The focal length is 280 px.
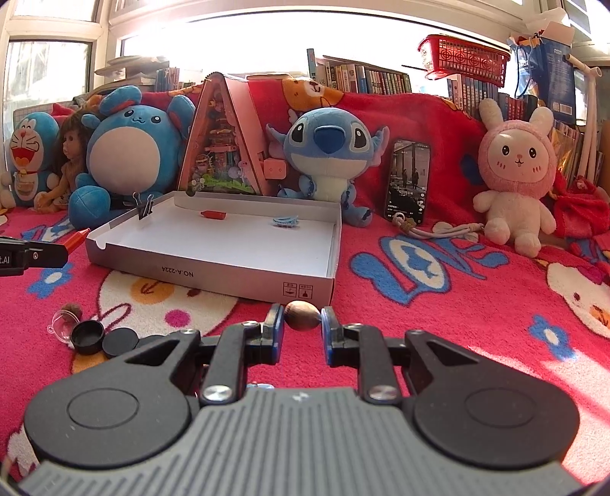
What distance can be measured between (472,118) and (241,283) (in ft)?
1.80

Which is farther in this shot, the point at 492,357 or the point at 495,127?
the point at 495,127

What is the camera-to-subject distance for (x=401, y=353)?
8.3 centimetres

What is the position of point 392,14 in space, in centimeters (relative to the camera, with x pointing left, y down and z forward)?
(-24.0, -60.7, 54.3)

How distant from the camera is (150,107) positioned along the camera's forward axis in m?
0.45

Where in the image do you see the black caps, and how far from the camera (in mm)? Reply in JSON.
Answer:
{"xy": [101, 338], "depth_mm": 179}

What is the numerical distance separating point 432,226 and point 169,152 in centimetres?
49.6

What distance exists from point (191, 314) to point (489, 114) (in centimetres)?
62.1

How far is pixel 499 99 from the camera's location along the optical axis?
0.46 meters

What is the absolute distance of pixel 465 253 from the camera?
37.7cm

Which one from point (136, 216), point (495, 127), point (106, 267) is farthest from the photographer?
point (495, 127)

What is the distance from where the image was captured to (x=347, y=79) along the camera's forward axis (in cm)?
53.2

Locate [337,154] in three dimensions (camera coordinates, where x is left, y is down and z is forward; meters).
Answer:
(-0.054, -0.135, 0.417)

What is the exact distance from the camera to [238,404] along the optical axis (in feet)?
0.17

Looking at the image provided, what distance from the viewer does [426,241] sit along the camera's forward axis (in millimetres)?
413

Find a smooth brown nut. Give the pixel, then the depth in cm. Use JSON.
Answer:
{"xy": [302, 315], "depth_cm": 13.4}

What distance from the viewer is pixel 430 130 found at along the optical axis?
1.572ft

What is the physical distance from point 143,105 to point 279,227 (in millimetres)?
379
